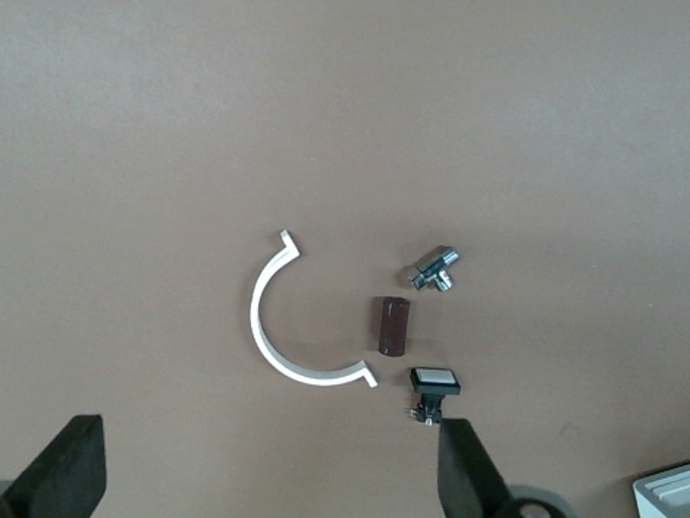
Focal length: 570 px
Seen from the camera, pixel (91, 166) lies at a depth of 58 cm.
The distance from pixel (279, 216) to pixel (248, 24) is 20 cm.
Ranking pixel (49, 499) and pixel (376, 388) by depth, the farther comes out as pixel (376, 388).
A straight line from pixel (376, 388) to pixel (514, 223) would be 24 cm long.
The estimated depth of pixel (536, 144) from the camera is 63 cm.
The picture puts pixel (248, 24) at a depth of 57 cm.
